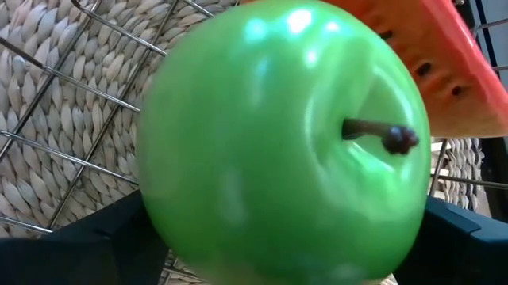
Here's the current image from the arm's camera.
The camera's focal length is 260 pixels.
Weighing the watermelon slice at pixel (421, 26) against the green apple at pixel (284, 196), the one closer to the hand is the green apple.
